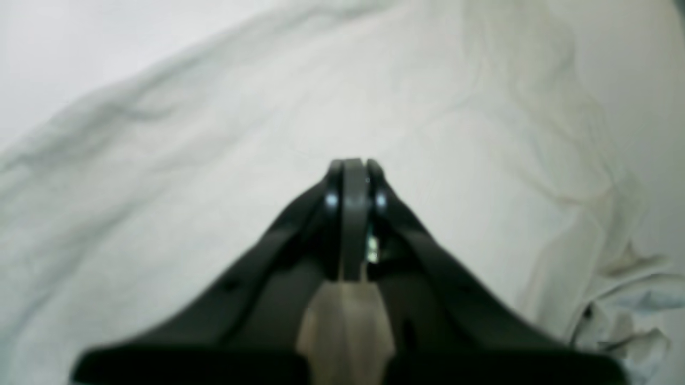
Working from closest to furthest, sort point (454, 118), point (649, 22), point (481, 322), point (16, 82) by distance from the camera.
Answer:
point (481, 322)
point (16, 82)
point (454, 118)
point (649, 22)

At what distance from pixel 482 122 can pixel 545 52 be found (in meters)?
0.083

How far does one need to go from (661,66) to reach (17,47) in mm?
444

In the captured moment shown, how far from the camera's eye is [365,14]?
0.559 feet

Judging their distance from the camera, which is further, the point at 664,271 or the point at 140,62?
the point at 664,271

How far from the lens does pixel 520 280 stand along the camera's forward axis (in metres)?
0.190

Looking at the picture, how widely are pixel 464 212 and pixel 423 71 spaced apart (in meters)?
0.091

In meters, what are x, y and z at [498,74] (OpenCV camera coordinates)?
(0.102, -0.083, 0.197)

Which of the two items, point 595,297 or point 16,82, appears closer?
point 16,82

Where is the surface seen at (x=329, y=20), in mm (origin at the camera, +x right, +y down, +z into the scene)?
(-10, -99, 164)

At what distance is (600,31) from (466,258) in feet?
0.732

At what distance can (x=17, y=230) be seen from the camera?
0.119m

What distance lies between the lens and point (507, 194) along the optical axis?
0.628 ft

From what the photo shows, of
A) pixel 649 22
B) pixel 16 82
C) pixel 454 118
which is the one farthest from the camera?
pixel 649 22

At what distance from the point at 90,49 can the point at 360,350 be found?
195mm

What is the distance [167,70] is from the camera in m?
0.138

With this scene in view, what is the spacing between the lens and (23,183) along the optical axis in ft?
0.394

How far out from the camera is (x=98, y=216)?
12.8cm

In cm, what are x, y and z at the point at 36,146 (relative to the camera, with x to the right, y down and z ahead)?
(-13.4, -2.1, 12.2)

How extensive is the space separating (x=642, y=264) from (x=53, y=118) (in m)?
0.382

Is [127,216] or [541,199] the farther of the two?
[541,199]

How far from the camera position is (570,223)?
0.674 ft

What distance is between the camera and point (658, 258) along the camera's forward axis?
0.230m
